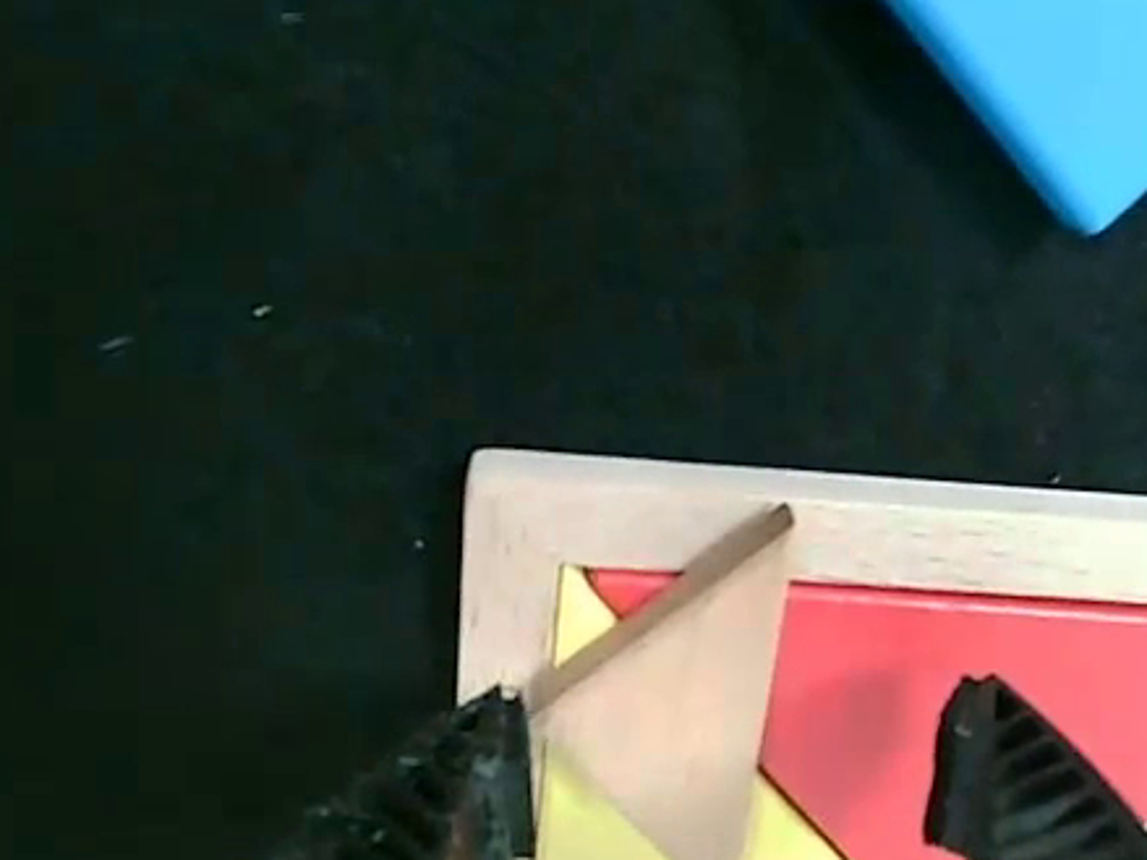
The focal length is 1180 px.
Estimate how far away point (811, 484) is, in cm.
12.9
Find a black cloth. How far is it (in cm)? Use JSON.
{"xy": [121, 220], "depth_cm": 11.7}
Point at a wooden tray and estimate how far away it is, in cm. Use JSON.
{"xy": [497, 508], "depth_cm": 12.5}
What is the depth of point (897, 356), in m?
0.13
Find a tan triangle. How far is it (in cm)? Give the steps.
Pixel: (680, 717)
Edge pixels: (533, 674), (763, 709)
Size in pixels = √((763 - 533)² + (709 - 674)²) = 233 px
True size ≈ 2.7 cm
Depth = focal length · true size / size in pixels = 1180 · 2.7 / 233 = 13.7 cm
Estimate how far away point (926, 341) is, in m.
0.13
